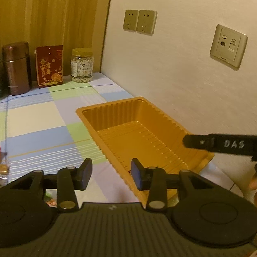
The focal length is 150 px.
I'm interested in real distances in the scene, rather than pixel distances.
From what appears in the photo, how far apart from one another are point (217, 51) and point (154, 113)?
23.8 cm

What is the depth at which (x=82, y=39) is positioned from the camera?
0.577m

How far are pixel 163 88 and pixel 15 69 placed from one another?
51.3 centimetres

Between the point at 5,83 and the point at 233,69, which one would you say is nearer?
the point at 233,69

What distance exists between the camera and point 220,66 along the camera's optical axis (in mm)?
297

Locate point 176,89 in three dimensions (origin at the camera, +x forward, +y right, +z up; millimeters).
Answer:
(426, 142, 113)

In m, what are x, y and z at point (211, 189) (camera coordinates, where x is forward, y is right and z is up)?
(0.069, 0.045, -0.033)

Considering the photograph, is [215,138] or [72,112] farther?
[72,112]

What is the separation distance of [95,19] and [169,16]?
1.201 feet

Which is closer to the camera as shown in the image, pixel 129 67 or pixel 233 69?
pixel 233 69

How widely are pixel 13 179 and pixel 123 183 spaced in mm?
220

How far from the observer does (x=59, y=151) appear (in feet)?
1.020

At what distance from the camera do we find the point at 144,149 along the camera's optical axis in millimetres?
370

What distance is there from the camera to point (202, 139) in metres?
0.183

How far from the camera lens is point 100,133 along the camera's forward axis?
14.95 inches

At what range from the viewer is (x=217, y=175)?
1.108 ft

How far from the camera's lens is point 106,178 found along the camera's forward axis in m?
0.285

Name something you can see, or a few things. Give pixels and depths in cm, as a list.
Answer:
- checked cloth [35, 121]: 36.6 cm
